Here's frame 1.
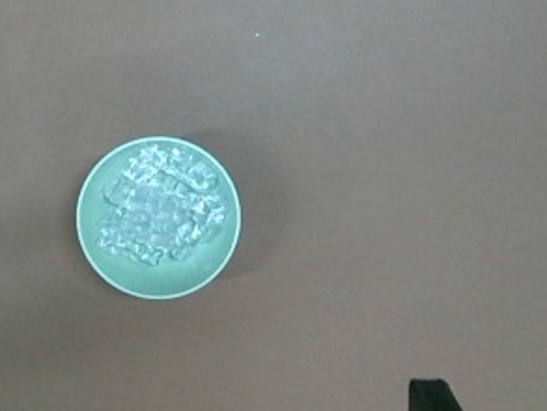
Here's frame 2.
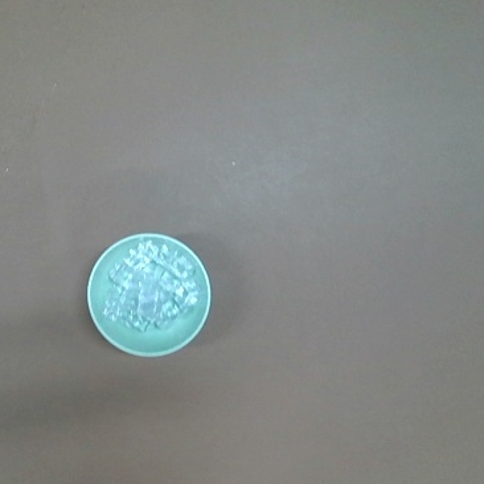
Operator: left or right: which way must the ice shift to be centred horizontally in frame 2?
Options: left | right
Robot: right
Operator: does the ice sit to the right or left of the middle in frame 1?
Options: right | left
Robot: left
